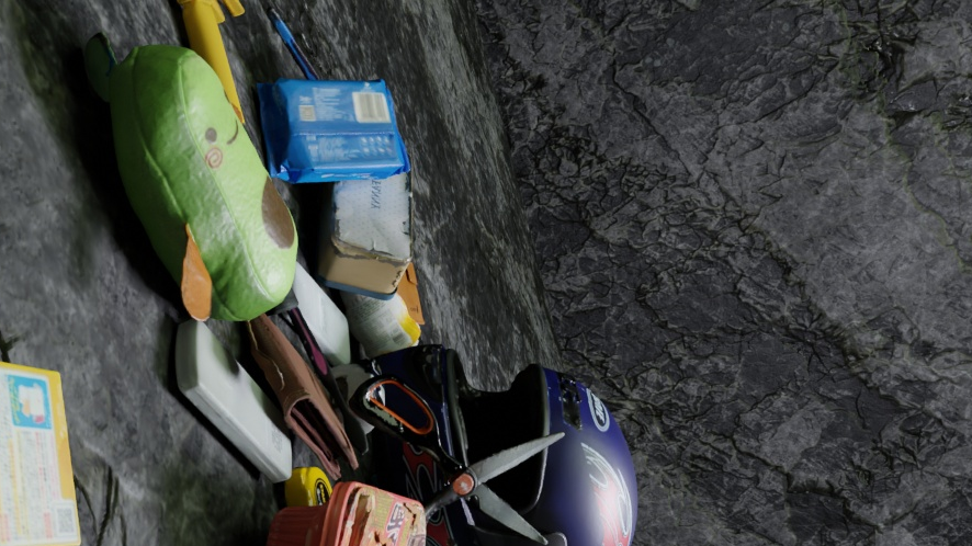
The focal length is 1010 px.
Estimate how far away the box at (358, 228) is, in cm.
100.4
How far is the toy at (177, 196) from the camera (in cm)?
67.2
